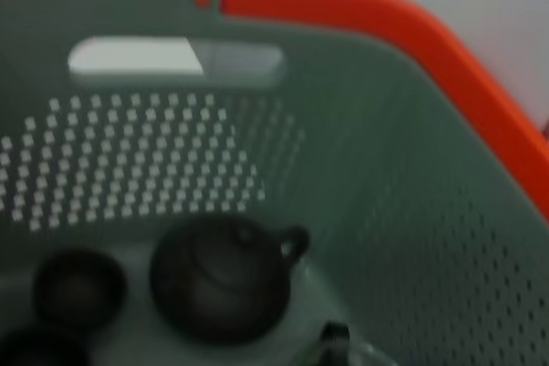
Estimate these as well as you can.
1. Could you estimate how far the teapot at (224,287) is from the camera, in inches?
17.3 in
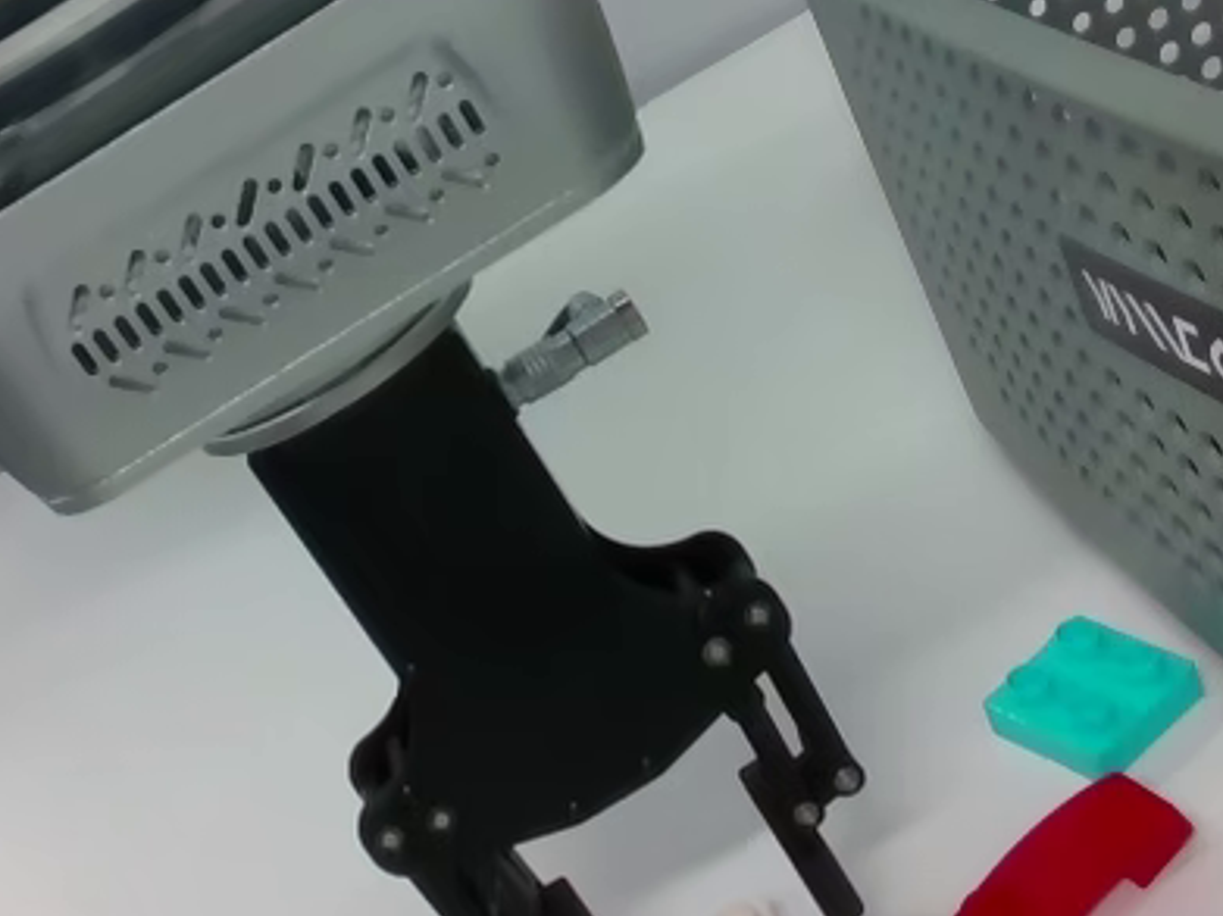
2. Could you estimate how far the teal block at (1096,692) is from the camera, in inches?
15.3 in
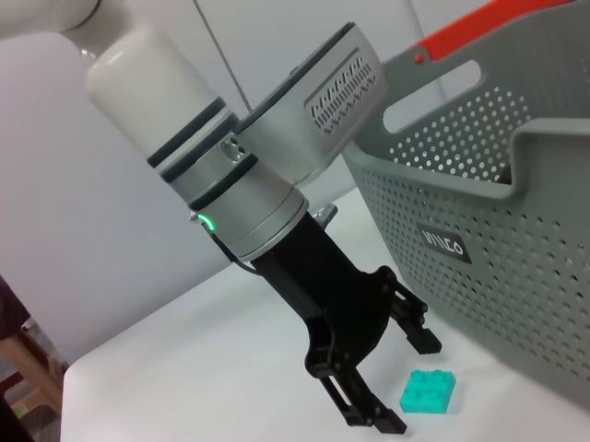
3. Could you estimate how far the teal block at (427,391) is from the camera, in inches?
15.0 in
